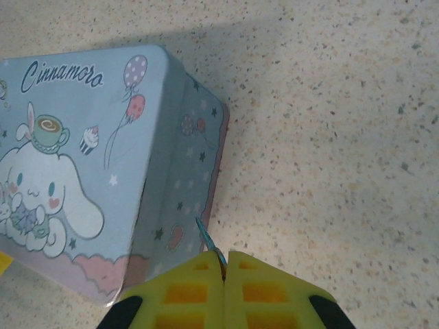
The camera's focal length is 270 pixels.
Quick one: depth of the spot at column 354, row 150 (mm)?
153 millimetres

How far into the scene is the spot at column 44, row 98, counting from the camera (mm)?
167 millimetres

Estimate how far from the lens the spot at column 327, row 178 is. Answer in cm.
15.7 centimetres

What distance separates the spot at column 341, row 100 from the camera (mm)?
160 millimetres

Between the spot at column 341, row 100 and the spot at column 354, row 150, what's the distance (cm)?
3.1 centimetres

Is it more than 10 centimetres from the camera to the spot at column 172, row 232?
yes

